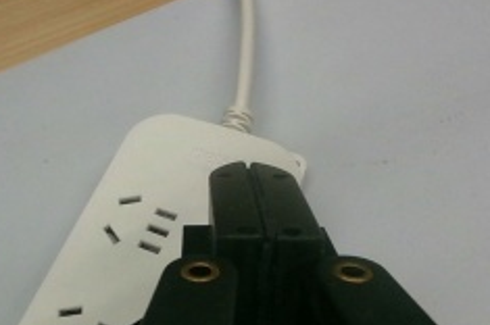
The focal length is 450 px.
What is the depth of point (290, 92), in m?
0.214
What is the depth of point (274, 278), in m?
0.082
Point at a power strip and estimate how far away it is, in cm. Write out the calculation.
Location: (92, 296)
Endpoints: (19, 323), (241, 134)
Span in the image = √((241 - 19)² + (323 - 134)²) = 292 px
True span ≈ 10.2 cm
Depth = focal length × true span / span in the image = 450 × 10.2 / 292 = 15.7 cm
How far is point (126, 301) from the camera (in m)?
0.147
